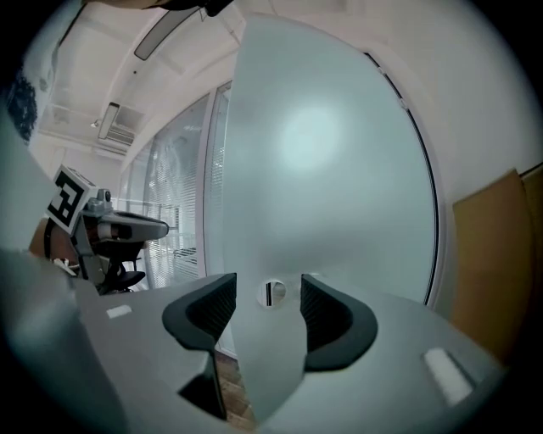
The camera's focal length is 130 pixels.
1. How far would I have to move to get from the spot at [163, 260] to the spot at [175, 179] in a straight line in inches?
29.3 in
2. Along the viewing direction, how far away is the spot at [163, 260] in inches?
36.6 in
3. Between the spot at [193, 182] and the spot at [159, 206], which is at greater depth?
the spot at [159, 206]
